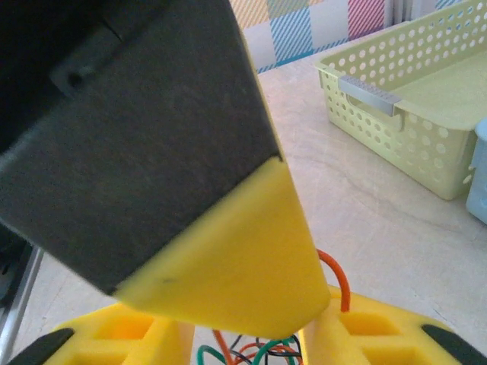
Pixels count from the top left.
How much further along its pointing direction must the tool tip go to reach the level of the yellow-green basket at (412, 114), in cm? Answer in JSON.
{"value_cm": 17.5}
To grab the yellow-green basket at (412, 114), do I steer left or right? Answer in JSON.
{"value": "right"}
